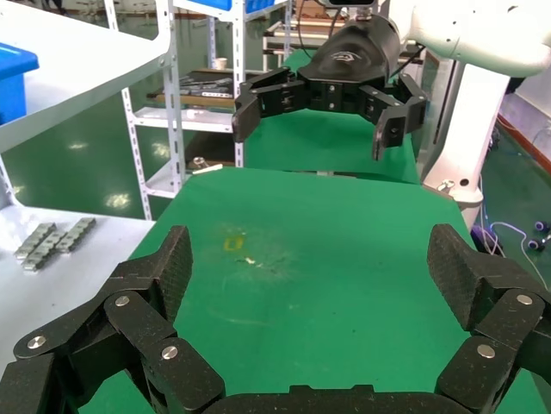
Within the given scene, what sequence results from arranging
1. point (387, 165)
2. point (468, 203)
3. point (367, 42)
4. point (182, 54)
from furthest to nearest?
point (182, 54) → point (468, 203) → point (387, 165) → point (367, 42)

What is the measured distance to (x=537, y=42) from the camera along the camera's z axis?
443mm

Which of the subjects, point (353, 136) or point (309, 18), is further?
point (309, 18)

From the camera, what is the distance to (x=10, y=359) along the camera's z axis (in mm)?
481

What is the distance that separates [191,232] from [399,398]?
1.844 ft

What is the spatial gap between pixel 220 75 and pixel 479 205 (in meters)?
1.102

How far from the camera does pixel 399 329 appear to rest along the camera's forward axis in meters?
0.469

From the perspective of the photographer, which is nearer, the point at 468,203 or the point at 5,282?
the point at 5,282

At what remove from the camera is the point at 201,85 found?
1.369 m

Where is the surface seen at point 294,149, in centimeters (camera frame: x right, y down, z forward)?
(6.0, -18.3, 120.1)

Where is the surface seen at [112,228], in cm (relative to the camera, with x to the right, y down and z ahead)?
(-31.6, 4.3, 73.0)

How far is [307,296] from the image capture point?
1.678 ft

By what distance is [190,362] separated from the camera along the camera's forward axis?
0.083m

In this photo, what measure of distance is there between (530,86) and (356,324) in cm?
304.9

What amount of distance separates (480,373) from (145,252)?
1.758 ft

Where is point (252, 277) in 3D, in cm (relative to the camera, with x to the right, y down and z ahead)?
(-3.2, 10.1, 53.6)

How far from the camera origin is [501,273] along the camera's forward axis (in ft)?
0.383

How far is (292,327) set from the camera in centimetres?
46.9

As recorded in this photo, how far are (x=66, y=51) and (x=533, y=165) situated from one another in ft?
9.375

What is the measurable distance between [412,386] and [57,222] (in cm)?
67.6

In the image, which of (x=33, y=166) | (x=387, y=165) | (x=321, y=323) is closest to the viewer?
(x=321, y=323)

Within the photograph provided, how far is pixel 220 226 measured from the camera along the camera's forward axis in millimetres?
626

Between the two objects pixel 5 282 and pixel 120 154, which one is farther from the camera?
pixel 120 154
